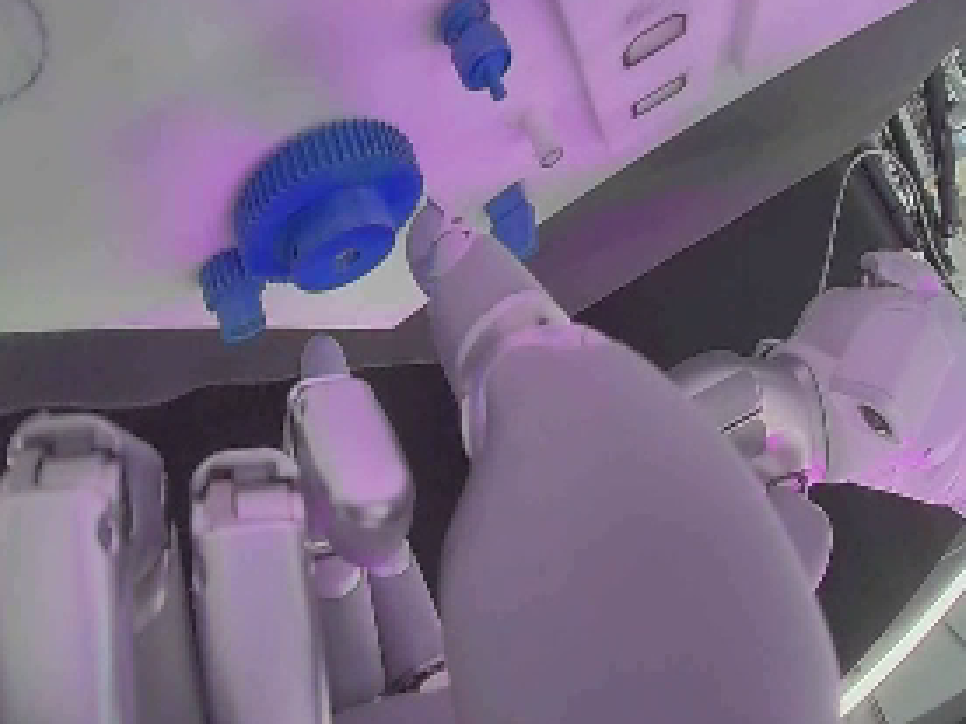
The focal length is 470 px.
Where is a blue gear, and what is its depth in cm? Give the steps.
Pixel: (327, 208)
Opposite edges: (258, 274), (399, 133)
Size in pixels = √((399 − 258)² + (274 − 133)²) = 199 px
True size ≈ 5.6 cm
Distance = focal length × true size ÷ size in pixels = 470 × 5.6 ÷ 199 = 13.2 cm
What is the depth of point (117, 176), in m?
0.091
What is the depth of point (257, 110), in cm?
10.0
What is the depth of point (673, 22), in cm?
12.3
